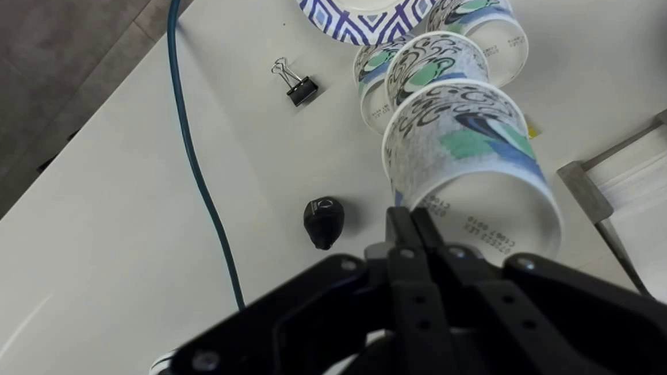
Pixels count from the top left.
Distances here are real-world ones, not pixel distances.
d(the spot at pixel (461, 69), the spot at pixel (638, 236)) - 31.1 cm
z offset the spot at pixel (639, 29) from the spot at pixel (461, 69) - 14.4 cm
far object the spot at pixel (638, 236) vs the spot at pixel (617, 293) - The spot at pixel (638, 236)
